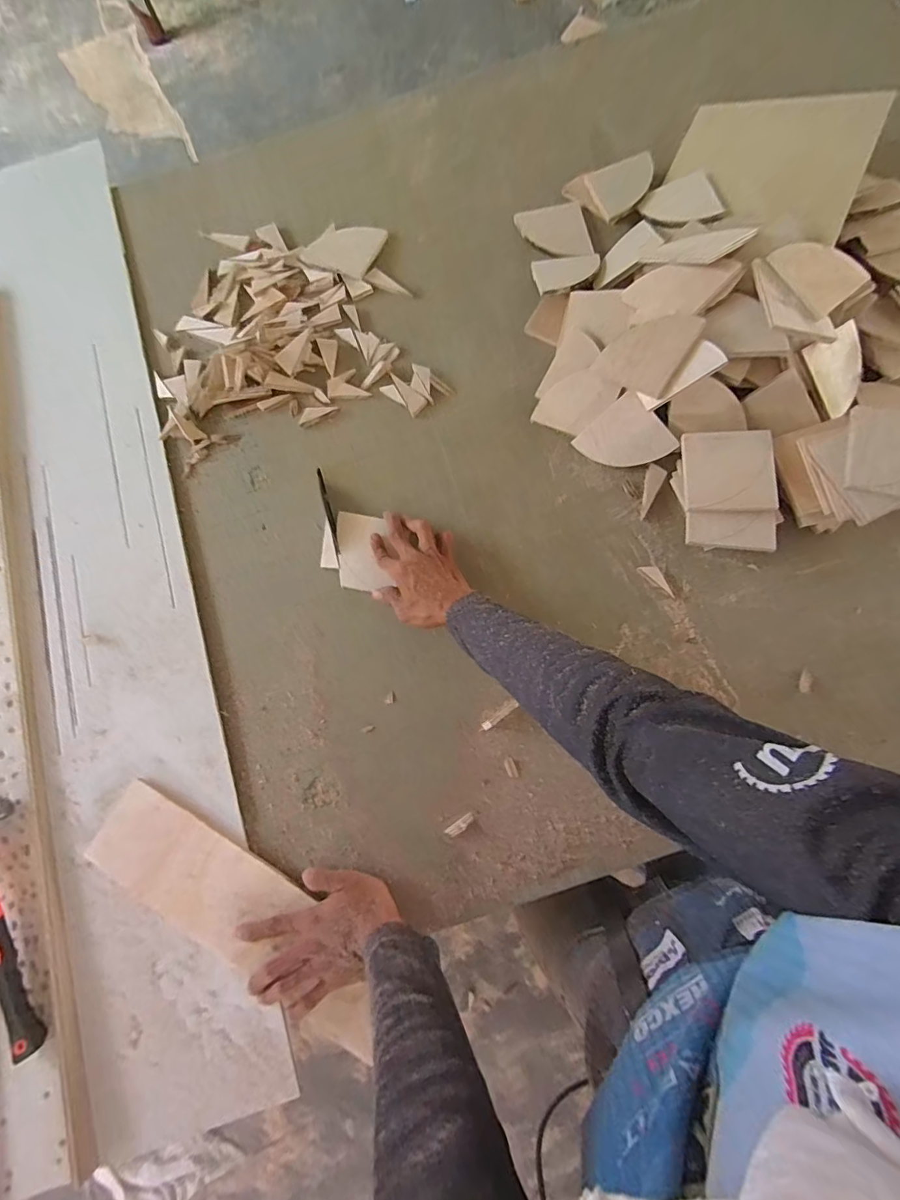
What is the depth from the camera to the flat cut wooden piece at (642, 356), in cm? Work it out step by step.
Edge pixels: (680, 313), (628, 391)
Physical size across the view ≈ 11.9 cm
Apparent size = √((680 - 628)² + (391 - 313)²) = 94 px
Focal length ≈ 480 px
Depth = focal length × physical size / apparent size = 480 × 11.9 / 94 = 60.8 cm
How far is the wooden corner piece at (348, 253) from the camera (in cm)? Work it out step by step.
Edge pixels: (299, 250), (371, 268)
Physical size across the view ≈ 11.5 cm
Apparent size = √((371 - 299)² + (268 - 250)²) = 74 px
Depth = focal length × physical size / apparent size = 480 × 11.5 / 74 = 74.6 cm
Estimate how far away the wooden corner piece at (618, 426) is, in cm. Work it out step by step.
Edge pixels: (578, 452), (639, 397)
Physical size across the view ≈ 10.9 cm
Apparent size = √((639 - 578)² + (452 - 397)²) = 82 px
Depth = focal length × physical size / apparent size = 480 × 10.9 / 82 = 63.8 cm
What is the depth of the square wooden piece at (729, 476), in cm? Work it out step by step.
Edge pixels: (681, 472), (776, 473)
Physical size across the view ≈ 11.6 cm
Apparent size = √((776 - 681)² + (473 - 472)²) = 95 px
Depth = focal length × physical size / apparent size = 480 × 11.6 / 95 = 58.6 cm
